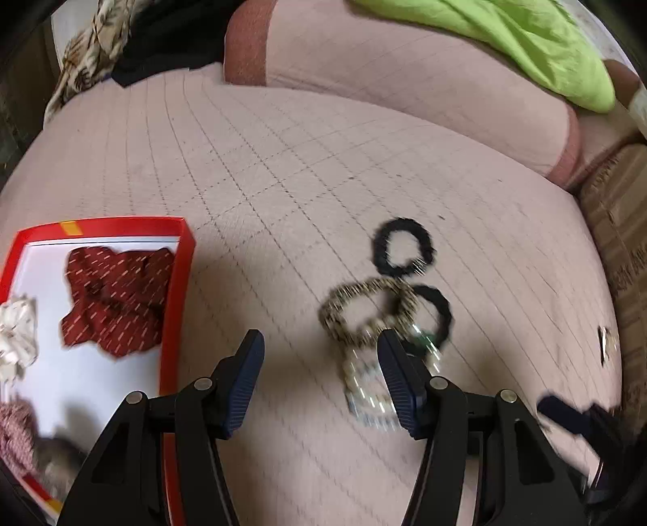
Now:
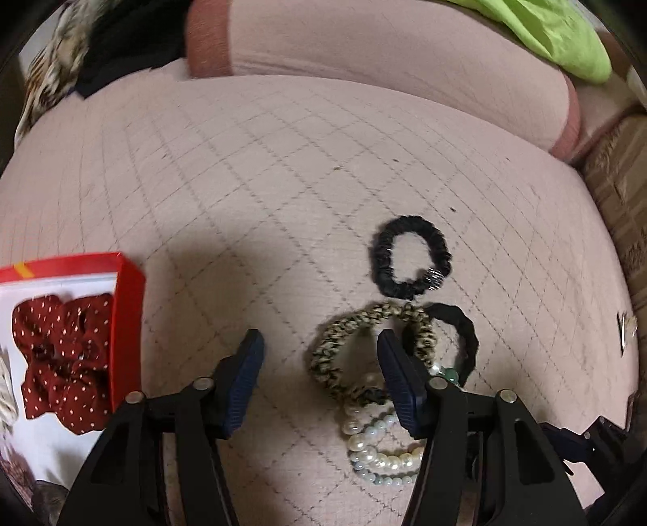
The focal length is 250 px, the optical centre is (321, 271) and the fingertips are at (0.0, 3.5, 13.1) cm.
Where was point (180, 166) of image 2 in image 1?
[225, 161]
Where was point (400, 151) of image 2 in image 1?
[403, 168]
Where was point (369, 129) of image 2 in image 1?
[380, 148]
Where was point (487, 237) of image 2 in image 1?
[470, 242]
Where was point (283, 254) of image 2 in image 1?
[307, 236]
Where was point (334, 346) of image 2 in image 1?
[341, 304]
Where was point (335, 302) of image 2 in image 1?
[343, 274]
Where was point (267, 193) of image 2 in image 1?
[297, 191]
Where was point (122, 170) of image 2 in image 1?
[171, 157]
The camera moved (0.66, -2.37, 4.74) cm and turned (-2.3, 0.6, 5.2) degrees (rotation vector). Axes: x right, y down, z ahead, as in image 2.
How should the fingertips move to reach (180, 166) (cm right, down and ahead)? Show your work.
In image 1: (225, 161)
Lens distortion: too large to triangulate
Estimated depth ≈ 16.6 cm
Right of the camera ≈ -11.5 cm
Down from the camera ≈ -8.6 cm
From the fingertips = (right, down, depth) − fingertips = (-11.5, -8.6, 16.6) − (0.0, 3.5, 13.1) = (-11.5, -12.1, 3.5) cm
Would the fingertips close on that exact spot? no
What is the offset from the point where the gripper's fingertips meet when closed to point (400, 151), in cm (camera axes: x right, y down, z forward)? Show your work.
In image 1: (403, 168)
Lens distortion: too large to triangulate
Estimated depth ≈ 19.7 cm
Right of the camera ≈ 7.0 cm
Down from the camera ≈ -10.7 cm
From the fingertips = (right, down, depth) − fingertips = (7.0, -10.7, 19.7) − (0.0, 3.5, 13.1) = (7.0, -14.2, 6.6) cm
Would the fingertips close on that exact spot? no
